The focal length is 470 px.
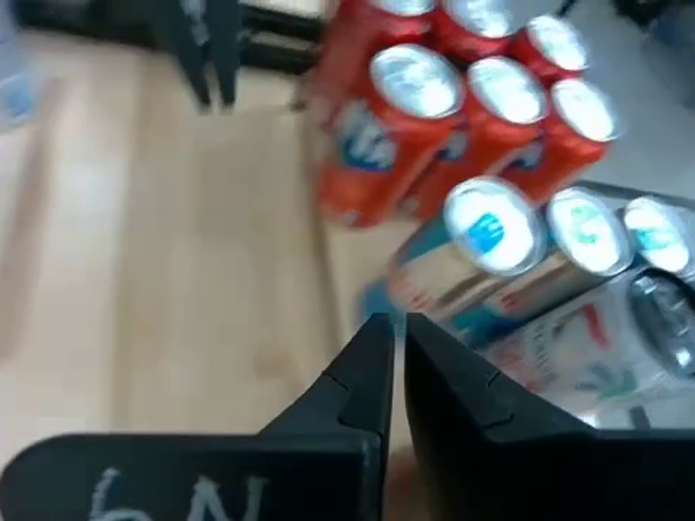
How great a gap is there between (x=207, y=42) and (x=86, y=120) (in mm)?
314

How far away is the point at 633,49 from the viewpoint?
2694 mm

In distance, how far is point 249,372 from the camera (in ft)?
1.09

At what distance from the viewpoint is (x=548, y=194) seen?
0.35m

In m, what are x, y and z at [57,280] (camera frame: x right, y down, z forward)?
(-0.193, 0.013, 0.315)

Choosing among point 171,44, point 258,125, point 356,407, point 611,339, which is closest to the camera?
point 356,407

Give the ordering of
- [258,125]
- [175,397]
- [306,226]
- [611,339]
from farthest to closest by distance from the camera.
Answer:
[258,125] → [306,226] → [175,397] → [611,339]

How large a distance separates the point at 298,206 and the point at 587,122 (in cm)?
23.0

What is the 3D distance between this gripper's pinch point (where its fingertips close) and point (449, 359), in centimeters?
3.0

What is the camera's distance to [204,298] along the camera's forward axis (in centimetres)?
34.4

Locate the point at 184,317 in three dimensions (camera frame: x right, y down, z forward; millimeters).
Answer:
(-114, 40, 333)

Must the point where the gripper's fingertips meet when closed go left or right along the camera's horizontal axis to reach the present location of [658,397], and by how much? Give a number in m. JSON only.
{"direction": "right", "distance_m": 0.127}

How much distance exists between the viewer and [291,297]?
367mm

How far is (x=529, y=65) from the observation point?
13.44 inches

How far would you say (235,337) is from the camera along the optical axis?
0.34 metres

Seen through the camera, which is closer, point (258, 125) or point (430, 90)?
point (430, 90)

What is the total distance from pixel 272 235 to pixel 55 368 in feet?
0.57

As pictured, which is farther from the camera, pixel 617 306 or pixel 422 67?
pixel 422 67

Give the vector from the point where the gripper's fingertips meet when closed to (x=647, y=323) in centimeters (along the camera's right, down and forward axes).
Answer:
(11.7, 1.0, 9.0)

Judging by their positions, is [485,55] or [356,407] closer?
[356,407]

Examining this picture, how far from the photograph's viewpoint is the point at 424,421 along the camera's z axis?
0.08m

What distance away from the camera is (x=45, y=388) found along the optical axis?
0.29 meters

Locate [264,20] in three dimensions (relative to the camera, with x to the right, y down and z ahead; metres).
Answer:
(-0.083, -0.239, 0.466)

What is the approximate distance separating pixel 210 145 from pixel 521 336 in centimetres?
29.4

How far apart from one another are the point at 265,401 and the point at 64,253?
0.560ft

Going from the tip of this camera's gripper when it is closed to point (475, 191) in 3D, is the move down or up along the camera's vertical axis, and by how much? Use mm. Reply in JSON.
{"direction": "up", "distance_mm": 51}

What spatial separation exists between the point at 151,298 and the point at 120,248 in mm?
45
